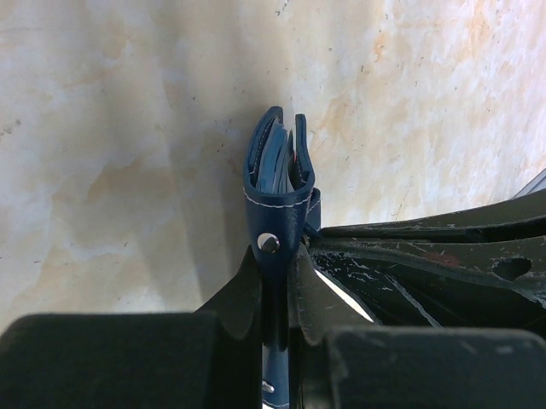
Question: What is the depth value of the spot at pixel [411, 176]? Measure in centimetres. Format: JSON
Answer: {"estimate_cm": 26.9}

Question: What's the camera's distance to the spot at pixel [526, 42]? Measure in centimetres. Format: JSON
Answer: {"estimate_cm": 34.6}

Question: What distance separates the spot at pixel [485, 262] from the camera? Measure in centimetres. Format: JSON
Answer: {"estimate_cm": 10.5}

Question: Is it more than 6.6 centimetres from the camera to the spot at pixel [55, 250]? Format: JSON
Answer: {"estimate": true}

